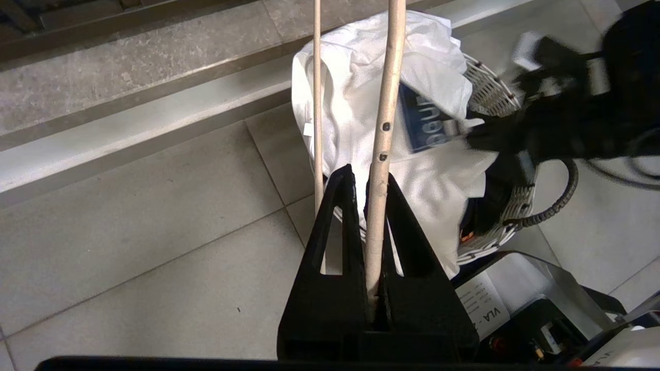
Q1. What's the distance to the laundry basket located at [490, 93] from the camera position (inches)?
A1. 23.3 inches

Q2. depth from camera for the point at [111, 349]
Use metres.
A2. 0.701 metres

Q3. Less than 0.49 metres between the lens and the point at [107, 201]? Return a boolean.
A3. false

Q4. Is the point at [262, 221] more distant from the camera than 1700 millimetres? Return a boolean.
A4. false

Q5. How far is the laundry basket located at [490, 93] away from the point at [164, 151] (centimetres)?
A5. 70.8 centimetres

